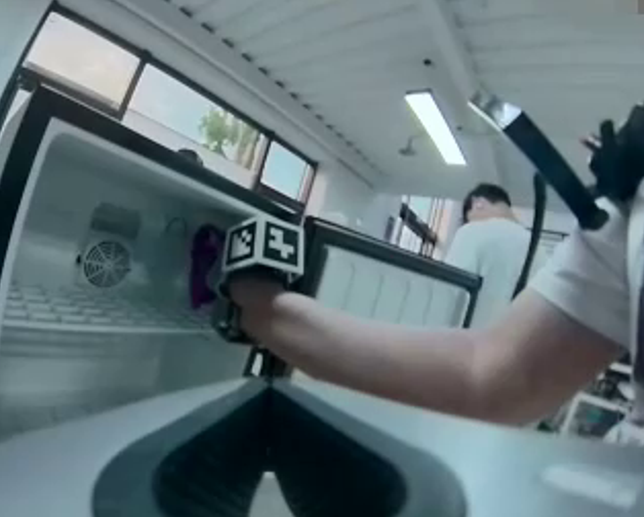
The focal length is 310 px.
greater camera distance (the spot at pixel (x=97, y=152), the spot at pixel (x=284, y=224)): The spot at pixel (x=284, y=224)
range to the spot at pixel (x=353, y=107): 2.94 m
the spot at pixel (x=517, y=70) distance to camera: 1.81 m
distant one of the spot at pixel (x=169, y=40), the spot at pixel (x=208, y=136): The spot at pixel (x=208, y=136)
